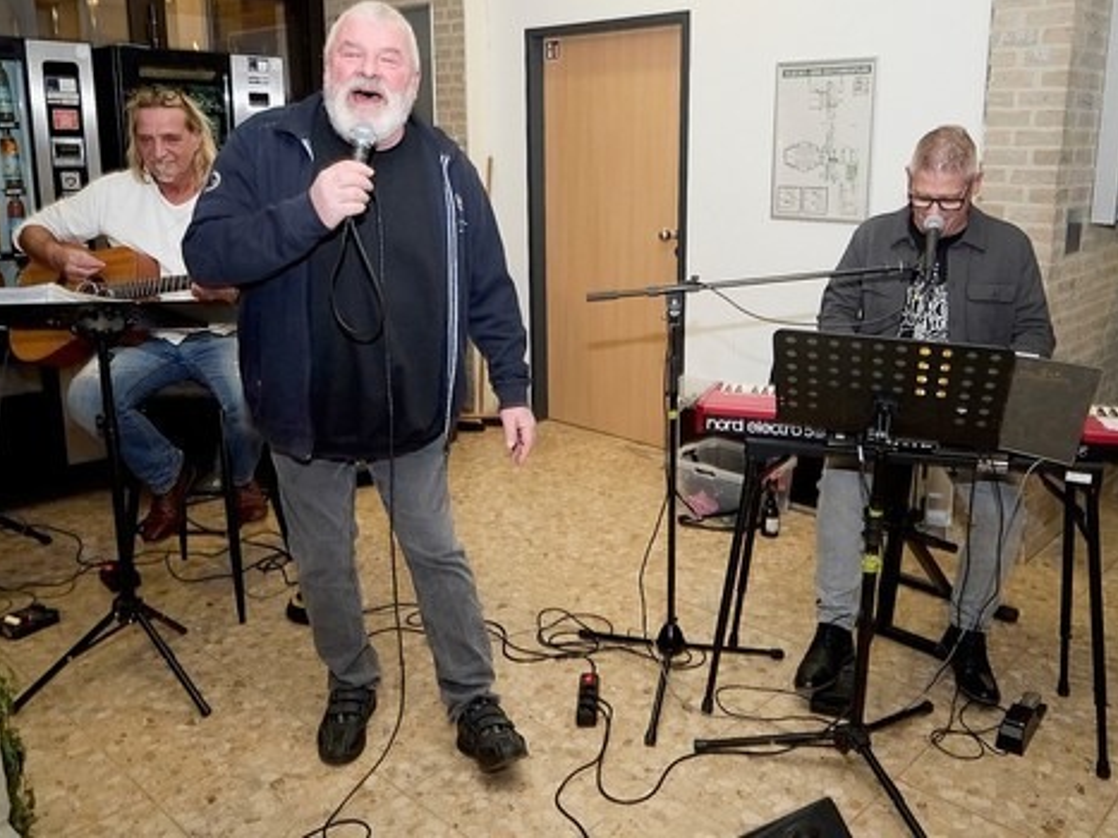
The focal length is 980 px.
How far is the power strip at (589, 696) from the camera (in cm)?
234.4
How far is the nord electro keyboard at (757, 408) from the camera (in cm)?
234.2
